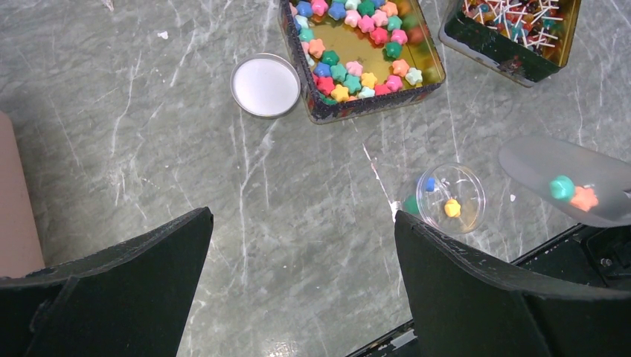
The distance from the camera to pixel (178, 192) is 14.0 in.
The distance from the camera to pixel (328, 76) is 15.8 in.
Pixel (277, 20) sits 16.8 in from the camera.
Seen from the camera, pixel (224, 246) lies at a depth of 13.9 in.
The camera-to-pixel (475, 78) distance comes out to 18.5 in.
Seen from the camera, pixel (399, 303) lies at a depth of 14.9 in.
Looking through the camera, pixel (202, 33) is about 15.8 in away.
